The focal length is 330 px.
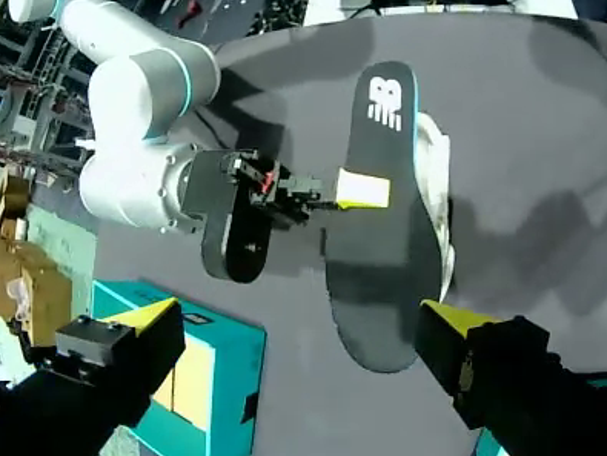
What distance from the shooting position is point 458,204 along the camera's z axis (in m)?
0.442

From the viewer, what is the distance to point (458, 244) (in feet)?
1.437

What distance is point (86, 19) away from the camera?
0.334 meters

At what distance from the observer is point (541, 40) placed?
1.242 ft

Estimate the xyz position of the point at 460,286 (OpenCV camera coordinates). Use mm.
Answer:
(226, 90, 431)

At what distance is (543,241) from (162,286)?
29.17 inches

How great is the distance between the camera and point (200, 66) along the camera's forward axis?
359 mm

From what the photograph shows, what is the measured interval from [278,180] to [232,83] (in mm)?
508

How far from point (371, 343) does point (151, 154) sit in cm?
27.4

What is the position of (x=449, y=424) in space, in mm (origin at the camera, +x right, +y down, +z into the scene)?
(222, 318, 408)

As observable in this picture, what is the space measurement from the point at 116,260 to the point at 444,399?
0.825 metres

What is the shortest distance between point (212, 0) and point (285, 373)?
238.2cm

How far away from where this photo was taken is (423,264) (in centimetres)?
21.8

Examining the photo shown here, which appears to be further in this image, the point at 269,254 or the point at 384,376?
the point at 269,254

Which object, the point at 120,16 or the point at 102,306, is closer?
the point at 120,16

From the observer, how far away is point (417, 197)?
231 mm

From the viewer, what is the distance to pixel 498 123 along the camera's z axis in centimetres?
41.9

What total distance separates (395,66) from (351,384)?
46.1cm

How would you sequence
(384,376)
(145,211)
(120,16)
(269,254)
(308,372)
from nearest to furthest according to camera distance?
(145,211), (120,16), (384,376), (308,372), (269,254)

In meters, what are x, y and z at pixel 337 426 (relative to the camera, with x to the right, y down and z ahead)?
(0.054, 0.344, 0.484)

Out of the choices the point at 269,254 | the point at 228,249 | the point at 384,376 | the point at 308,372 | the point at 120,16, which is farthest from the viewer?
the point at 269,254

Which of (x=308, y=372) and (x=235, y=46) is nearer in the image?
(x=308, y=372)

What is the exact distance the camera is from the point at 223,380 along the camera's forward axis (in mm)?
457
